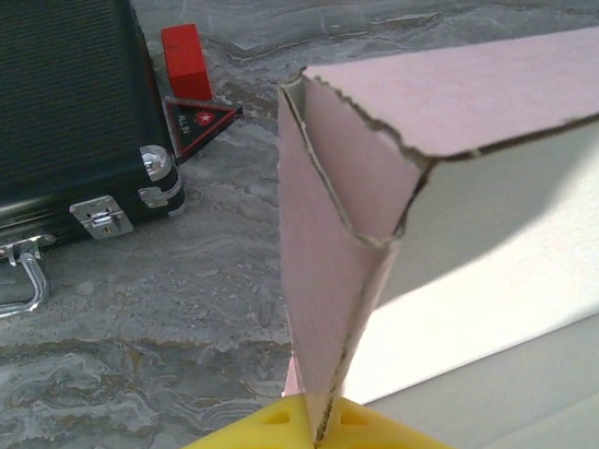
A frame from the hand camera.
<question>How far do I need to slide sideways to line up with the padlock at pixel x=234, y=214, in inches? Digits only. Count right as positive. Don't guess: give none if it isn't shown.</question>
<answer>none</answer>
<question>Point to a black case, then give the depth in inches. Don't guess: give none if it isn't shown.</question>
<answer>x=39, y=109, 10.6 inches</answer>
